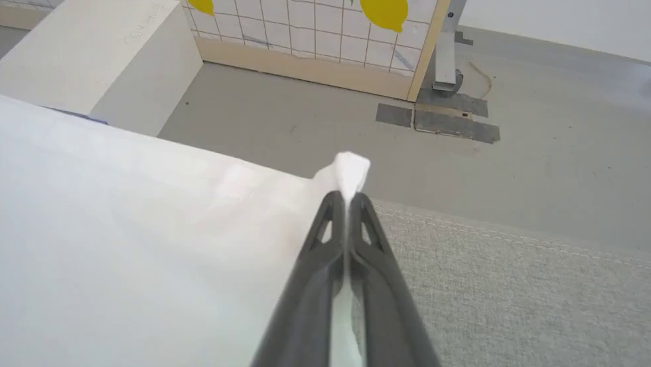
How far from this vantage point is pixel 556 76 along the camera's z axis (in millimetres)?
728

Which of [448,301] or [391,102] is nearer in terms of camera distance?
[448,301]

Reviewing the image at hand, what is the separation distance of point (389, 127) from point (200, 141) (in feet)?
1.22

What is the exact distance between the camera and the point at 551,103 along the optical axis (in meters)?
0.69

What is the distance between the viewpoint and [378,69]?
2.059 feet

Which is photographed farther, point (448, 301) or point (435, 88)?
point (435, 88)

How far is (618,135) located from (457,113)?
0.34 m

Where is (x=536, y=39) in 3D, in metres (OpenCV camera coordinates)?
(0.464, -0.316, 0.680)

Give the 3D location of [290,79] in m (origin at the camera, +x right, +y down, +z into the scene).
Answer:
(-0.077, -0.228, 0.707)

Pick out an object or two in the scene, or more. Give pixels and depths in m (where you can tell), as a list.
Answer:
- grey table (539, 305): 0.141 m
- garment (75, 252)

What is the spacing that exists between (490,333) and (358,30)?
548mm

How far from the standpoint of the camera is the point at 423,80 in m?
0.68

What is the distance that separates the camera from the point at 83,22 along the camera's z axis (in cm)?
57.0

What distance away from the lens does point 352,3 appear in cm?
52.6

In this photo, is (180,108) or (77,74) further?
(180,108)

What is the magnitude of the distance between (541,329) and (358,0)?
52.8 cm

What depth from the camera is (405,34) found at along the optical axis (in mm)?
551

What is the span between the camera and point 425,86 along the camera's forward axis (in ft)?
2.25
